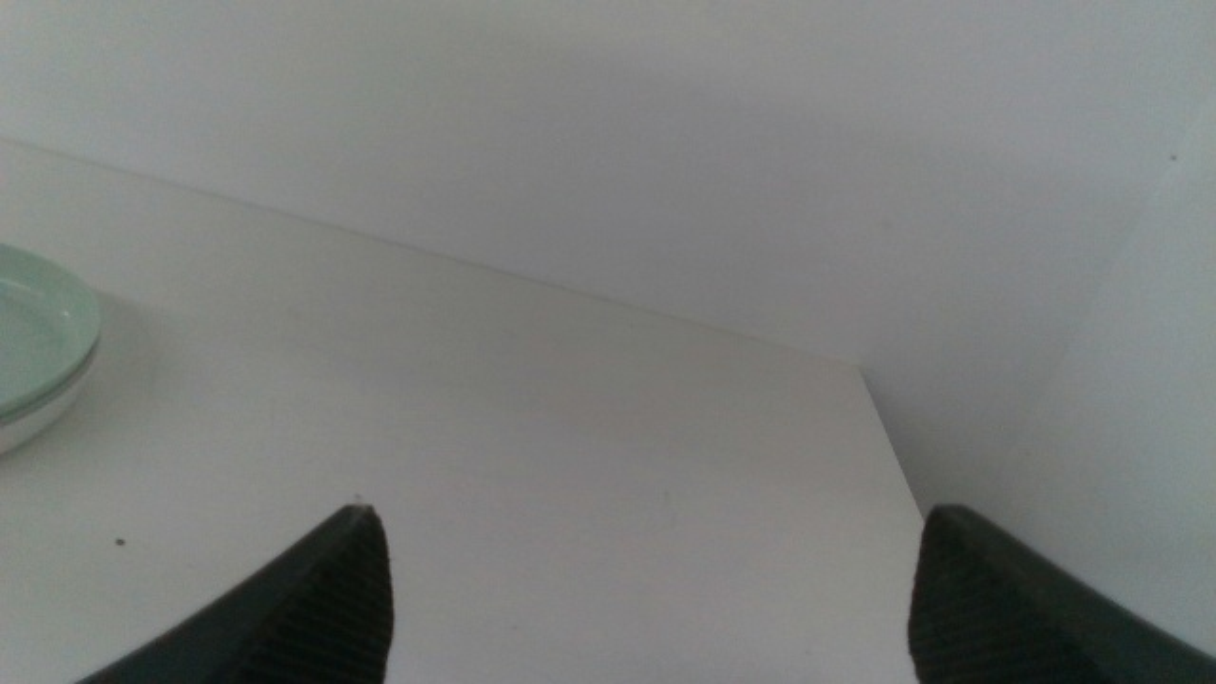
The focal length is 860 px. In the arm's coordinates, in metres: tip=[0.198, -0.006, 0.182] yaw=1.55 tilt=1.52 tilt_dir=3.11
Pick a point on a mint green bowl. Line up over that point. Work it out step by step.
Mint green bowl: at (48, 303)
Spot straight below the gripper: below the picture
Offset right in the picture ≈ -0.262 m
Offset up in the picture ≈ 0.308 m
Picture right, in the arm's axes = (cos(yaw), sin(yaw)) = (cos(1.55), sin(1.55)) = (0.021, 1.000)
Picture up, in the arm's axes = (-sin(yaw), cos(yaw)) = (-1.000, 0.021)
Move = offset right · picture right + offset up · picture up = -0.262 · (0.021, 1.000) + 0.308 · (-1.000, 0.021) = (-0.314, -0.256) m
Goal = tip + move = (0.198, -0.006) + (-0.314, -0.256) = (-0.116, -0.262) m
Length of the move = √((-0.314)² + (-0.256)²) = 0.405 m
Lined up to begin with (within 0.02 m)? 0.405 ≥ 0.02, so no
